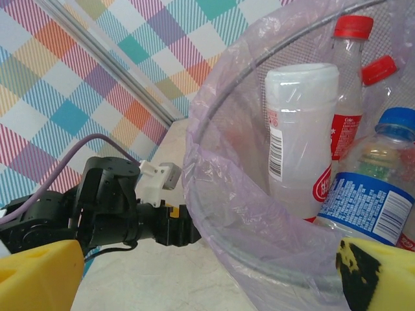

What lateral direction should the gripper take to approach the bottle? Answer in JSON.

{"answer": "right"}

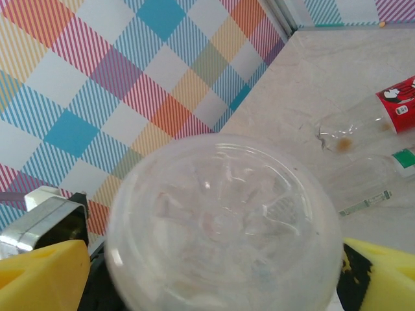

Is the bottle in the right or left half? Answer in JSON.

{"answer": "right"}

